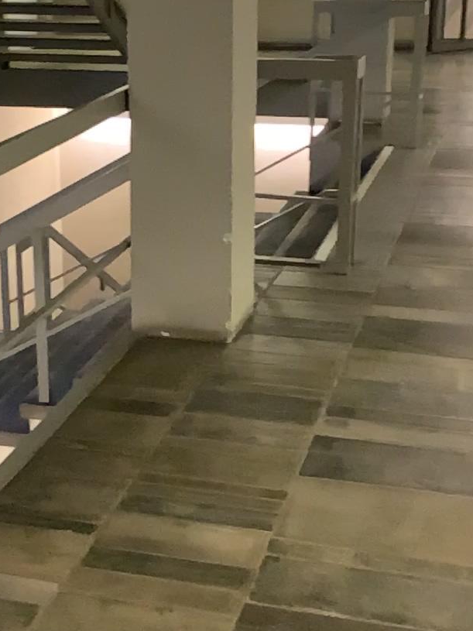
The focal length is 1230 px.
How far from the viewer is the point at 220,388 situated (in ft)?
13.1

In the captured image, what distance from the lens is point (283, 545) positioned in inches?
120

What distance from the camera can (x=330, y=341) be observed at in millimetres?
4382

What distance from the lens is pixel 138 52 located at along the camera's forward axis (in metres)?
4.14

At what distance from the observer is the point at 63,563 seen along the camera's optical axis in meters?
2.96

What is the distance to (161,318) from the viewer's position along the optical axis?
4.42m

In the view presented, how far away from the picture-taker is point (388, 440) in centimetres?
364

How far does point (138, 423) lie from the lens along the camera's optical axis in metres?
3.71

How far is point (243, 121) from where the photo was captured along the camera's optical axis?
4.33 m

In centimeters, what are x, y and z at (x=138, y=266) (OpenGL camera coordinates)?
(-35, 17, -438)
